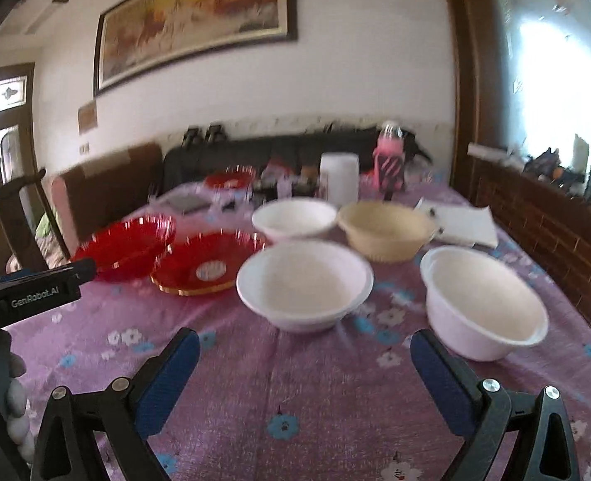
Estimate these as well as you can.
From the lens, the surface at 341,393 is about 6.8 in away.
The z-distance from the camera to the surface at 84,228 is 42.7 in.
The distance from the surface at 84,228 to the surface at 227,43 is 61.2 in.
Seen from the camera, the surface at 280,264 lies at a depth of 11.5 in.
